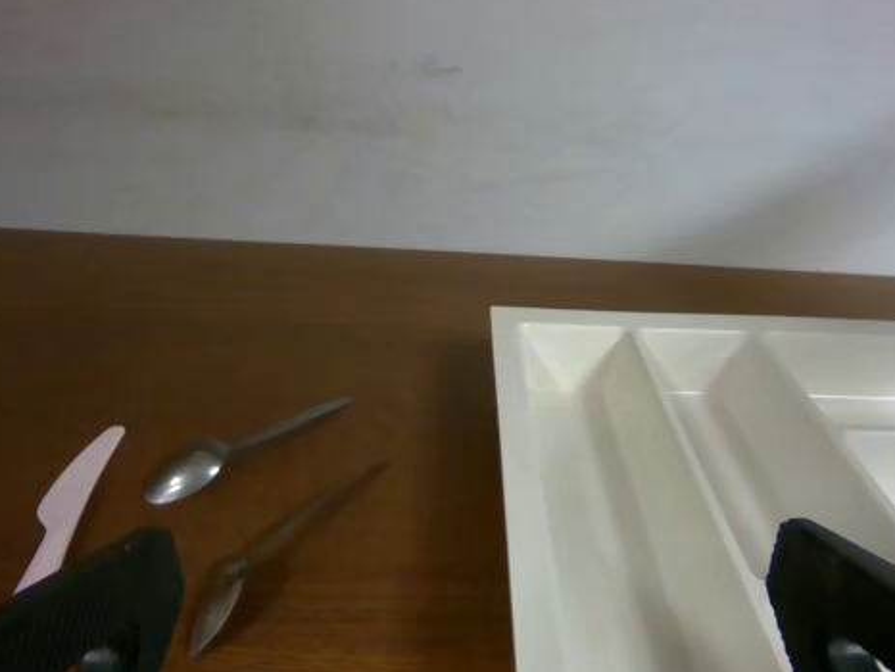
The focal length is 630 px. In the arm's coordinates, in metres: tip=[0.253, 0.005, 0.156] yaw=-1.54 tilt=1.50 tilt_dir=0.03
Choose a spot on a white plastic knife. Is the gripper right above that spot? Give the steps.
White plastic knife: at (62, 505)
Spot straight below the gripper: below the picture
Error right in the picture ≈ -0.203 m
Error up in the picture ≈ 0.162 m
Picture right, in the arm's axes = (cos(yaw), sin(yaw)) = (cos(-1.54), sin(-1.54)) = (0.031, -1.000)
Picture up, in the arm's axes = (-sin(yaw), cos(yaw)) = (1.000, 0.031)
Move = error right * picture right + error up * picture up = -0.203 * (0.031, -1.000) + 0.162 * (1.000, 0.031) = (0.156, 0.208) m
Goal = tip + move = (0.253, 0.005) + (0.156, 0.208) = (0.409, 0.213) m
Distance to move = sqrt(0.156^2 + 0.208^2) = 0.260 m
Lined up (within 0.02 m)? 0.260 >= 0.02, so no
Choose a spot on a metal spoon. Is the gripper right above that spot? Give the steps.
Metal spoon: at (185, 475)
Spot straight below the gripper: below the picture
Error right in the picture ≈ -0.145 m
Error up in the picture ≈ 0.178 m
Picture right, in the arm's axes = (cos(yaw), sin(yaw)) = (cos(-1.54), sin(-1.54)) = (0.031, -1.000)
Picture up, in the arm's axes = (-sin(yaw), cos(yaw)) = (1.000, 0.031)
Move = error right * picture right + error up * picture up = -0.145 * (0.031, -1.000) + 0.178 * (1.000, 0.031) = (0.174, 0.151) m
Goal = tip + move = (0.253, 0.005) + (0.174, 0.151) = (0.427, 0.156) m
Distance to move = sqrt(0.174^2 + 0.151^2) = 0.230 m
Lined up (within 0.02 m)? 0.230 >= 0.02, so no
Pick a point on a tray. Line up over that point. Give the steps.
Tray: at (701, 427)
Spot straight below the gripper: below the picture
Error right in the picture ≈ 0.155 m
Error up in the picture ≈ 0.257 m
Picture right, in the arm's axes = (cos(yaw), sin(yaw)) = (cos(-1.54), sin(-1.54)) = (0.031, -1.000)
Picture up, in the arm's axes = (-sin(yaw), cos(yaw)) = (1.000, 0.031)
Move = error right * picture right + error up * picture up = 0.155 * (0.031, -1.000) + 0.257 * (1.000, 0.031) = (0.262, -0.147) m
Goal = tip + move = (0.253, 0.005) + (0.262, -0.147) = (0.515, -0.142) m
Distance to move = sqrt(0.262^2 + (-0.147)^2) = 0.300 m
Already lined up (within 0.02 m)? 0.300 >= 0.02, so no
